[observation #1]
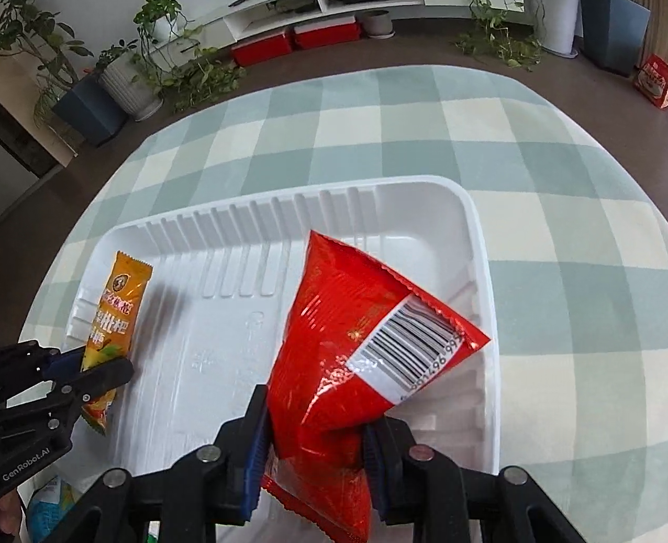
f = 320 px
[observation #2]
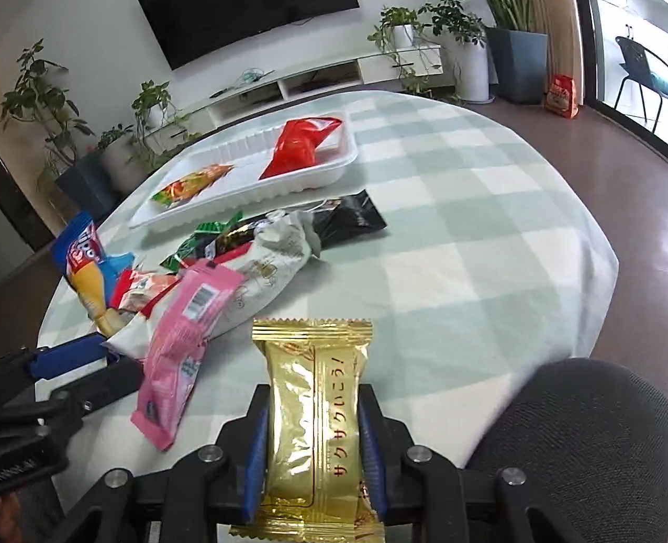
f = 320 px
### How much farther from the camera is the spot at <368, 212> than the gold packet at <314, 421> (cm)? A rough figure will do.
14

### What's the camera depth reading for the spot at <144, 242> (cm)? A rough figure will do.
35

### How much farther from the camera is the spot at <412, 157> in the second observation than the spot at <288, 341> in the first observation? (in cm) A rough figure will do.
22

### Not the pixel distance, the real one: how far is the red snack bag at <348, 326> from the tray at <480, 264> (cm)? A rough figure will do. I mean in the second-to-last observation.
7

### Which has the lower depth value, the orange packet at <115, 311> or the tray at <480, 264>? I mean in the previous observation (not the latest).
tray

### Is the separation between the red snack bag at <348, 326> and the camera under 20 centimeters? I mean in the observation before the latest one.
Yep

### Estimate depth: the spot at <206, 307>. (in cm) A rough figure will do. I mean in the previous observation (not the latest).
19

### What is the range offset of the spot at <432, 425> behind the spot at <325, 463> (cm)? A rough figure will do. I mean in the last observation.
4

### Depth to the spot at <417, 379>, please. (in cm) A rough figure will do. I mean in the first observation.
9

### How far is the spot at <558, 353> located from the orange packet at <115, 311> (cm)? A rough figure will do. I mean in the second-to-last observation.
25

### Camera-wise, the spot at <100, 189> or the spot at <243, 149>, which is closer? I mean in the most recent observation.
spot at <243, 149>

